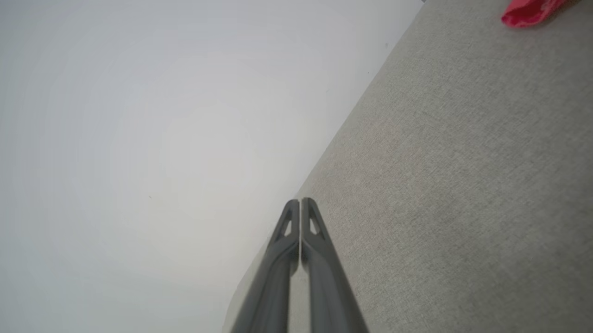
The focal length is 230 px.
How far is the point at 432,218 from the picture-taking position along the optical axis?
176 mm

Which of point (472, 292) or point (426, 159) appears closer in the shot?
point (472, 292)

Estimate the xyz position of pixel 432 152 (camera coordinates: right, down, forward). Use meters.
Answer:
(0.119, -0.011, 0.197)

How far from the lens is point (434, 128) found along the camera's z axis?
206mm

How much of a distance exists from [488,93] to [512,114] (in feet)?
0.099

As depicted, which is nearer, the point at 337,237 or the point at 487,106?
the point at 487,106

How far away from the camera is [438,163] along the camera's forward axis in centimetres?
18.8

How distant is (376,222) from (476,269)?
0.093 m

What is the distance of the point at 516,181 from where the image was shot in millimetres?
136

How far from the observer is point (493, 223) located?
0.460 ft

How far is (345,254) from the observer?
0.247 meters

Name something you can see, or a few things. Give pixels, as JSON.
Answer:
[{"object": "garment", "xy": [528, 11]}]

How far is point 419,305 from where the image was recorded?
163mm

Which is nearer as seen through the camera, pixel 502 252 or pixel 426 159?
pixel 502 252

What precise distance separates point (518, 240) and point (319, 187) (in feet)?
0.889

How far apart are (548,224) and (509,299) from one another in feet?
0.155

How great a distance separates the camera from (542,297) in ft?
0.361

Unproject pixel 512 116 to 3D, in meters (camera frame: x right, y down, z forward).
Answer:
(0.148, -0.033, 0.150)
